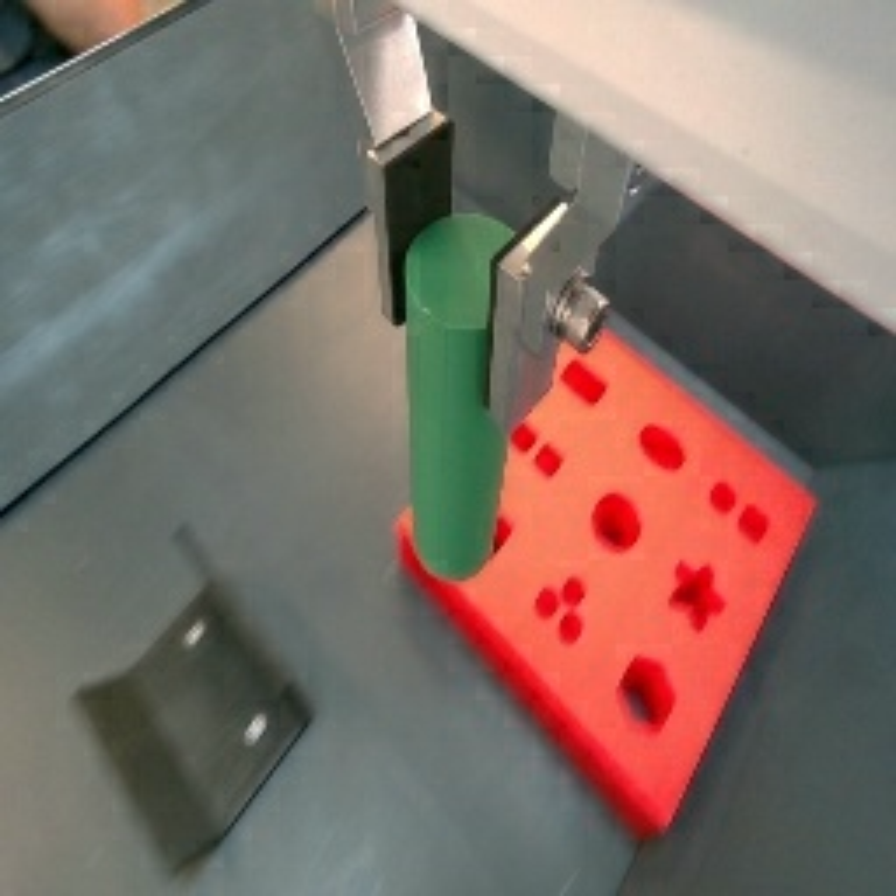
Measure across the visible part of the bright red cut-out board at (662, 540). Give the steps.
True size ≈ 23.8 cm
Opposite edges: (516, 690), (751, 450)
Apparent size = √((751 - 516)² + (690 - 450)²) = 336 px
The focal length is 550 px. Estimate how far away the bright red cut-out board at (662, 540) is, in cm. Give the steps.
Depth = focal length × true size / apparent size = 550 × 23.8 / 336 = 39.0 cm
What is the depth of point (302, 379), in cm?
52.7
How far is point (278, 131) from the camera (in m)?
0.57
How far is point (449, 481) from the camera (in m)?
0.17
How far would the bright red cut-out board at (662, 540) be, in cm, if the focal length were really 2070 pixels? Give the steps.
Depth = focal length × true size / apparent size = 2070 × 23.8 / 336 = 146.6 cm
